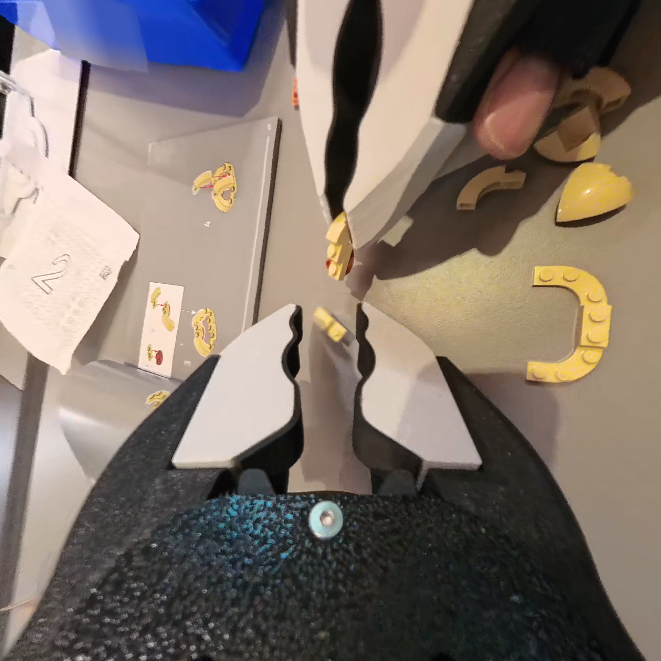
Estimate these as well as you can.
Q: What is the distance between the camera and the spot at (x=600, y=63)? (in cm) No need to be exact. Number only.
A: 11
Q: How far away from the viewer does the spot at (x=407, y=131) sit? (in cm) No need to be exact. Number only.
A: 7
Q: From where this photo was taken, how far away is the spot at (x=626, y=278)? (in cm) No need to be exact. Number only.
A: 11
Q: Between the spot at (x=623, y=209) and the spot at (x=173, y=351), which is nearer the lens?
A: spot at (x=623, y=209)
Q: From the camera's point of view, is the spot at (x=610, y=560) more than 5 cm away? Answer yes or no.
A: Yes
